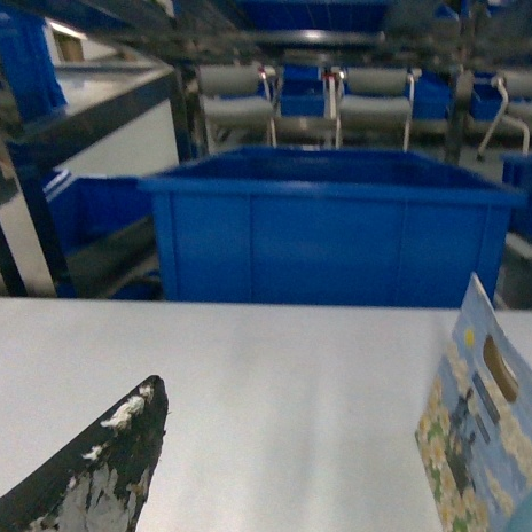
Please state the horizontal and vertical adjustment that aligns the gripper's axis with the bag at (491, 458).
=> 0.087m right, 0.145m down.
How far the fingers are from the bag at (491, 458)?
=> Around 0.194m.
